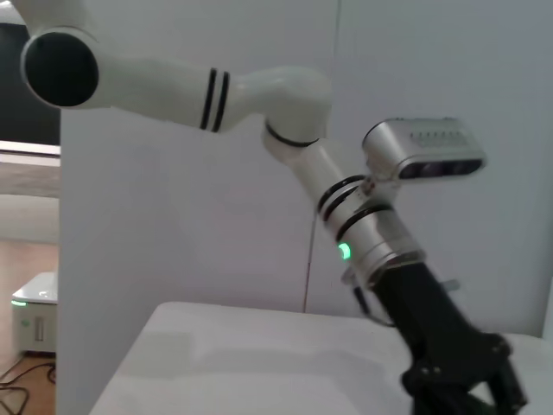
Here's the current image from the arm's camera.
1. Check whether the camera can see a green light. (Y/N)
Y
